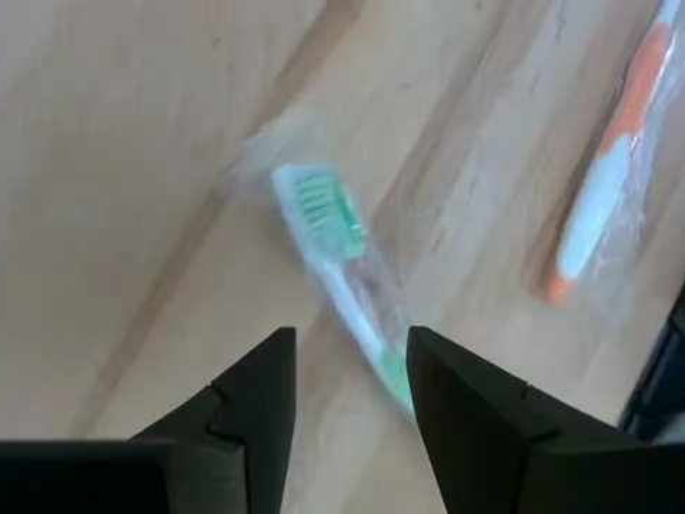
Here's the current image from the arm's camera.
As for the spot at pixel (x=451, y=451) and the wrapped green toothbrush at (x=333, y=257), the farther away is the wrapped green toothbrush at (x=333, y=257).
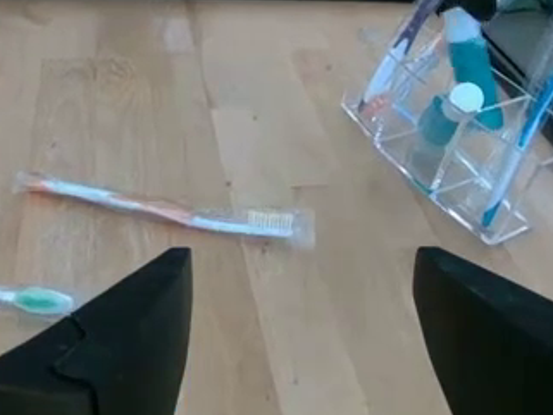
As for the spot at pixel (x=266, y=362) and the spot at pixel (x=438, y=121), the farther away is the spot at pixel (x=438, y=121).
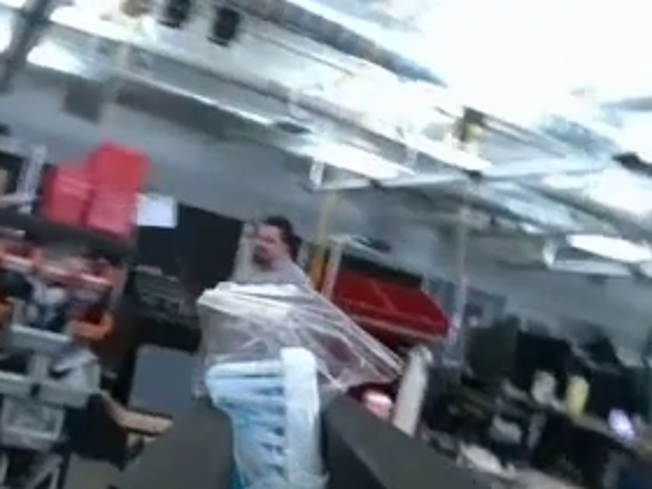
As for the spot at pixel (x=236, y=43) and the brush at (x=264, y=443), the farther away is the spot at pixel (x=236, y=43).
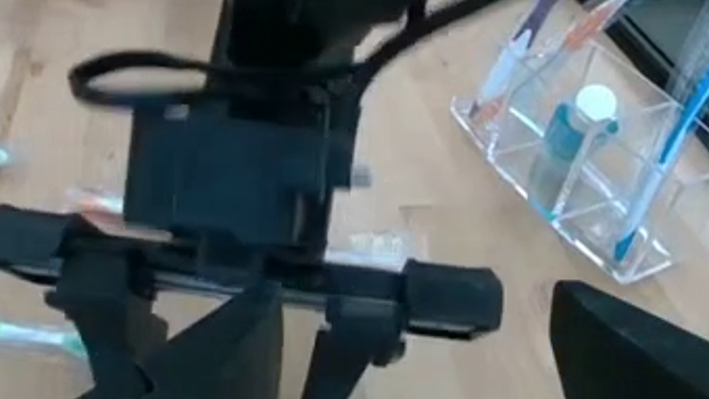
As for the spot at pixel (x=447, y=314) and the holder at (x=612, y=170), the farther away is the holder at (x=612, y=170).
